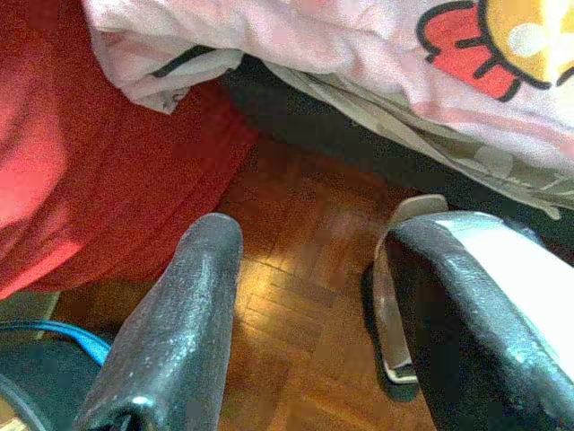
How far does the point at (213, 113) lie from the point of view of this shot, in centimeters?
The camera is 46.0 centimeters from the point at (213, 113).
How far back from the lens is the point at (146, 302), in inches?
About 2.5 inches.
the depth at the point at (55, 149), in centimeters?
Looks like 29.5 centimeters.
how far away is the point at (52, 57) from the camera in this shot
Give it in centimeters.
Its depth is about 26.2 centimeters.
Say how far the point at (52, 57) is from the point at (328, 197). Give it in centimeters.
approx 42.5 centimeters
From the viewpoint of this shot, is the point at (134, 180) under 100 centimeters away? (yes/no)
Yes.
